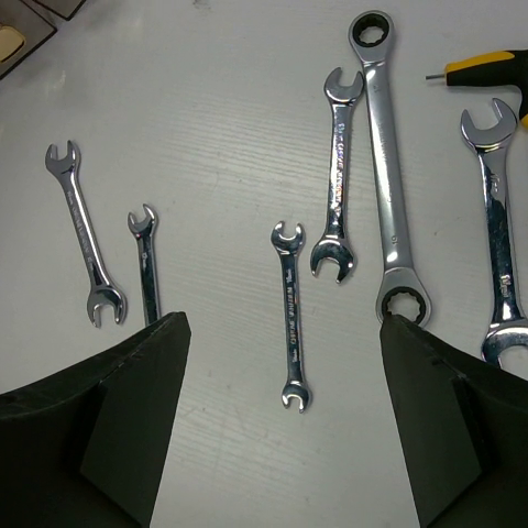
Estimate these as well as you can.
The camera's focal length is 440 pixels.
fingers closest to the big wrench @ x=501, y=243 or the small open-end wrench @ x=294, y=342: small open-end wrench
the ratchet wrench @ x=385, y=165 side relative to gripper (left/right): right
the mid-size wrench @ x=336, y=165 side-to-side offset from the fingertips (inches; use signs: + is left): -1.5
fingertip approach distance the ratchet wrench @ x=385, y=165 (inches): 6.5
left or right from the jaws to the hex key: right
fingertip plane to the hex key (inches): 7.6
